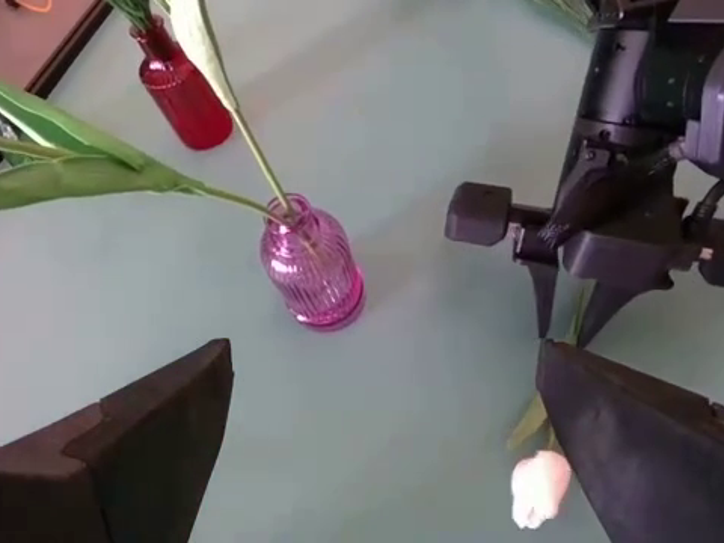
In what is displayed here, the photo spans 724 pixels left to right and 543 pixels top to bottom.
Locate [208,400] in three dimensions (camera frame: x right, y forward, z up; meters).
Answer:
(-0.029, 0.090, -0.024)

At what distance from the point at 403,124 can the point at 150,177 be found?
1.030 feet

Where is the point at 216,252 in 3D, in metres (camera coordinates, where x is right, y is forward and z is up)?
(-0.133, 0.440, 0.017)

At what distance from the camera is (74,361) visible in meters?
0.41

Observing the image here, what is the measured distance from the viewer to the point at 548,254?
0.31m

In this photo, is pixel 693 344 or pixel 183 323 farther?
pixel 183 323

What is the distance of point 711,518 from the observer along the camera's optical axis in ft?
0.21

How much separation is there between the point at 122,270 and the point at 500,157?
36.2cm

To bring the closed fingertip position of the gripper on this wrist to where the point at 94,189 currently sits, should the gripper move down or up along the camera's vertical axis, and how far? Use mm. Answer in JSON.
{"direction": "up", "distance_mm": 54}

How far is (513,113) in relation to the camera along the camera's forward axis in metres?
0.47

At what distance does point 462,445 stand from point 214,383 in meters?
0.28

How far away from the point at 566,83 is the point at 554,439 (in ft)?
1.10

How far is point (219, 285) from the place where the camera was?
424mm

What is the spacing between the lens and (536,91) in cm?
47.8

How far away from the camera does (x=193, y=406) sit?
0.08 m

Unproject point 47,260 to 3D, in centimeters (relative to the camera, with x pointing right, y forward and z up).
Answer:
(-30.7, 46.2, 1.1)

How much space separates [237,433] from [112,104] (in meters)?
0.41

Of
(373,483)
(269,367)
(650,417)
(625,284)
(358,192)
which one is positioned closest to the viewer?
(650,417)

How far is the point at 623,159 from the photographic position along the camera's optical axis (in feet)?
0.88

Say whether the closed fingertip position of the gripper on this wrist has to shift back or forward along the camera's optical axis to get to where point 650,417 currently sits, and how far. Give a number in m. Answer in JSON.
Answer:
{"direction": "back", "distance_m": 0.035}

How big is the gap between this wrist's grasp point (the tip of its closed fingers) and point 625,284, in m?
0.20

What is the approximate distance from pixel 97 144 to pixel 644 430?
21.0 centimetres

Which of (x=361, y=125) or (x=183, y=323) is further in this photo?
(x=361, y=125)

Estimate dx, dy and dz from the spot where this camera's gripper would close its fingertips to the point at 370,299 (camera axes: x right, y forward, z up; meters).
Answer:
(0.000, 0.290, -0.003)

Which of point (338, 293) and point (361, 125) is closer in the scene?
point (338, 293)

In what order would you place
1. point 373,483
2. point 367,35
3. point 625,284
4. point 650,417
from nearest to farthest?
point 650,417 → point 625,284 → point 373,483 → point 367,35

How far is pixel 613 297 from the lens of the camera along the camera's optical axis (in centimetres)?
31.9
